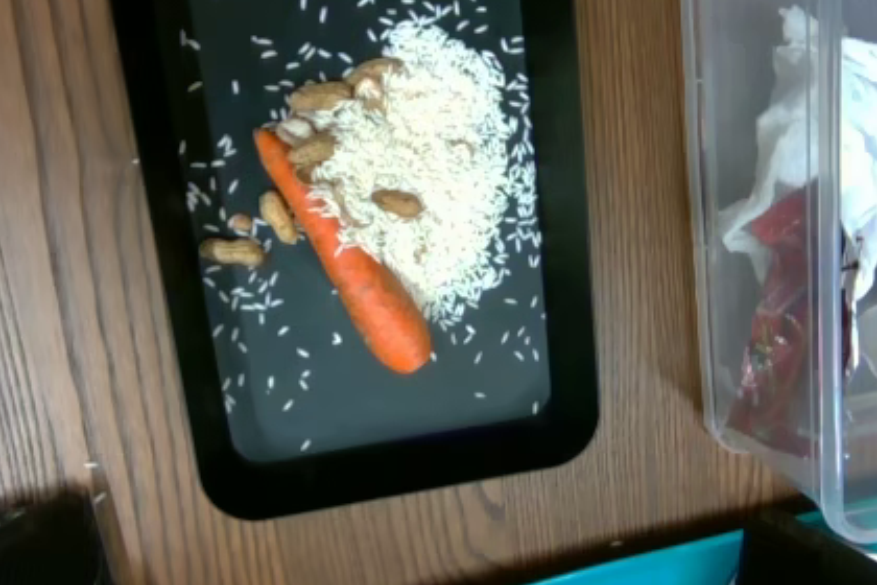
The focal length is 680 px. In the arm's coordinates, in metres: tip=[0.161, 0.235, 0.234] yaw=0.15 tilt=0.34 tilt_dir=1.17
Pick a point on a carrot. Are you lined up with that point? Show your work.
Carrot: pixel (387, 318)
Going straight down, the gripper lands at: (329, 286)
Error right in the image ~ 0.026 m
Error up in the image ~ -0.012 m
Image right, in the arm's axes = (cos(yaw), sin(yaw)) = (cos(0.15), sin(0.15)) = (0.989, 0.149)
Image up, in the arm's axes = (-sin(yaw), cos(yaw)) = (-0.149, 0.989)
Move = error right * image right + error up * image up = 0.026 * (0.989, 0.149) + (-0.012) * (-0.149, 0.989) = (0.028, -0.008) m
Target = tip + move = (0.161, 0.235) + (0.028, -0.008) = (0.189, 0.227) m
Distance to move = sqrt(0.028**2 + (-0.008)**2) = 0.029 m
Lined up (within 0.02 m)? 0.029 >= 0.02, so no
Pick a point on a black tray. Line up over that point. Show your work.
Black tray: pixel (383, 433)
Going straight down, the gripper lands at: (329, 286)
Error right in the image ~ 0.027 m
Error up in the image ~ -0.077 m
Image right, in the arm's axes = (cos(yaw), sin(yaw)) = (cos(0.15), sin(0.15)) = (0.989, 0.149)
Image up, in the arm's axes = (-sin(yaw), cos(yaw)) = (-0.149, 0.989)
Move = error right * image right + error up * image up = 0.027 * (0.989, 0.149) + (-0.077) * (-0.149, 0.989) = (0.038, -0.072) m
Target = tip + move = (0.161, 0.235) + (0.038, -0.072) = (0.199, 0.163) m
Distance to move = sqrt(0.038**2 + (-0.072)**2) = 0.081 m
Lined up to begin with (within 0.02 m)? 0.081 >= 0.02, so no
